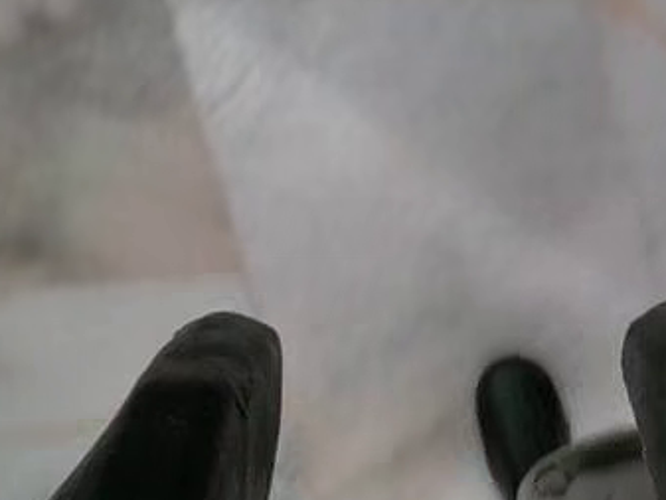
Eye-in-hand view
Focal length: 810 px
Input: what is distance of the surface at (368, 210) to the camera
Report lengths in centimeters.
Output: 65.0 cm
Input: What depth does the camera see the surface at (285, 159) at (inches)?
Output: 25.9 in
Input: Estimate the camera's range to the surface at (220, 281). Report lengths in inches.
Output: 26.2 in
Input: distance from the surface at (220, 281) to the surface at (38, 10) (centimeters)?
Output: 26.7 cm
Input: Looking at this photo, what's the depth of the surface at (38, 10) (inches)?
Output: 27.1 in
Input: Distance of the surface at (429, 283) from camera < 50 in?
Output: Yes
